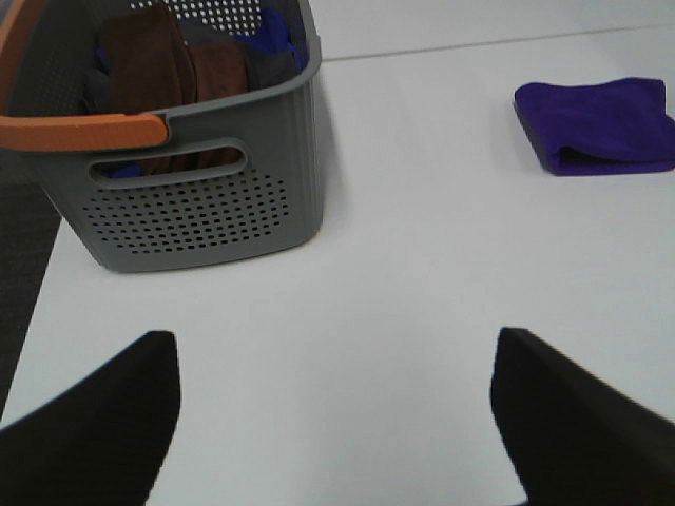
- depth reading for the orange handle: 36.3 centimetres
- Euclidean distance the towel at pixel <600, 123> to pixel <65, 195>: 55.2 centimetres
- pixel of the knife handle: no knife handle in this image
